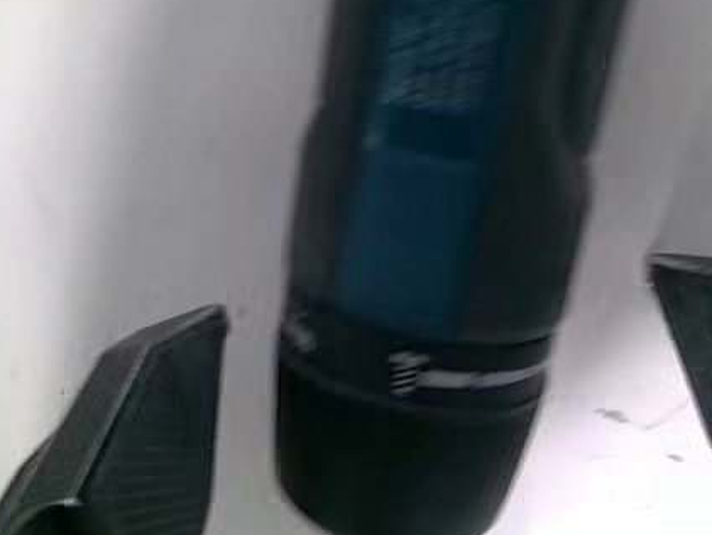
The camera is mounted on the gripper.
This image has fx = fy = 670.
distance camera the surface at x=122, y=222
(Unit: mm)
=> It's 125 millimeters away.
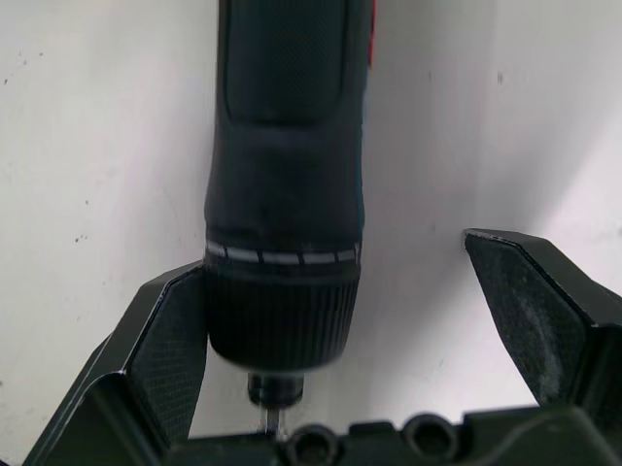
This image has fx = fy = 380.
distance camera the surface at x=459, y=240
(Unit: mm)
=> It's 108 millimeters away.
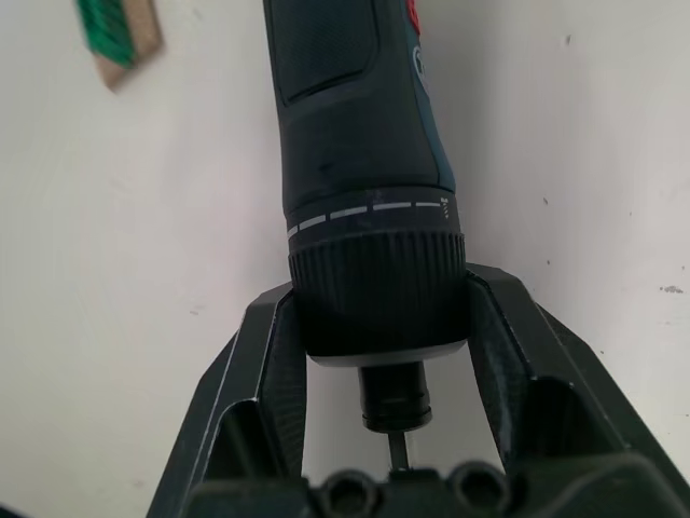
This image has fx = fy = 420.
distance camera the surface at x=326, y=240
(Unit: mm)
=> It's 82 millimeters away.
